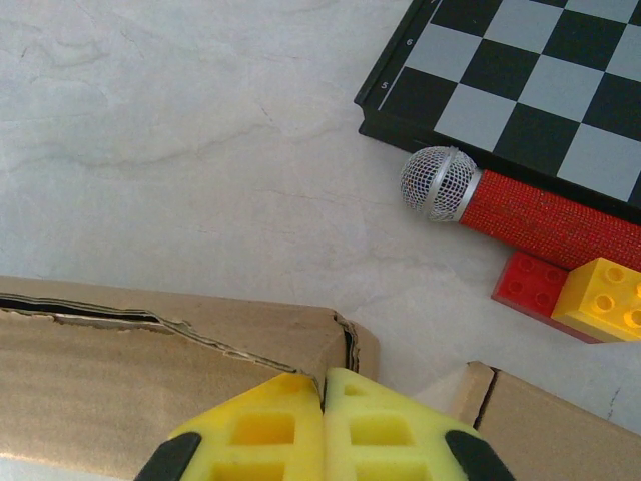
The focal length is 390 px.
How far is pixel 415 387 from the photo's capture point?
25.6 cm

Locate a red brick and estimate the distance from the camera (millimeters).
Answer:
(526, 282), 243 millimeters

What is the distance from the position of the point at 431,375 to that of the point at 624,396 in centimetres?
11.2

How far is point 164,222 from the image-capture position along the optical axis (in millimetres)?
325

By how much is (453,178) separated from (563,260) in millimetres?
81

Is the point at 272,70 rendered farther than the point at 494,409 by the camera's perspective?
Yes

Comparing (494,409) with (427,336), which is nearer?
(494,409)

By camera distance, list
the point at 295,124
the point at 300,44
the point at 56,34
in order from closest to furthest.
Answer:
the point at 295,124
the point at 300,44
the point at 56,34

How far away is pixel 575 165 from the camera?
0.775ft

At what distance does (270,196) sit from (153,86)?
6.69 inches

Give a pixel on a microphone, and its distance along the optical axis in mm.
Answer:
(501, 205), 238 mm

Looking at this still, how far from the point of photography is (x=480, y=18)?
0.907ft

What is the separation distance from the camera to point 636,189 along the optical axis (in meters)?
0.226

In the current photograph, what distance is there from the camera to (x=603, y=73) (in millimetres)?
248

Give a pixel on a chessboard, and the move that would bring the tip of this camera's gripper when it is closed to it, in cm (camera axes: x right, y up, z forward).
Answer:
(541,81), offset (14.6, 14.0, 16.2)

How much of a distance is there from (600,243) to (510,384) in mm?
98

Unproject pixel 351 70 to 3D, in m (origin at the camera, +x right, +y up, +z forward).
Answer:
(0.030, 0.145, 0.333)

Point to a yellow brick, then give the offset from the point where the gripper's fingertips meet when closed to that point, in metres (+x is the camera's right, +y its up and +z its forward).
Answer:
[601, 302], offset (0.144, 0.004, 0.105)

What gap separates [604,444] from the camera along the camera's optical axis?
0.611 feet

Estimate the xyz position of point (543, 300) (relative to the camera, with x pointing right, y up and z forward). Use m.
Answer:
(0.139, -0.036, 0.238)

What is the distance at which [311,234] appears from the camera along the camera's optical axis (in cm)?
29.8
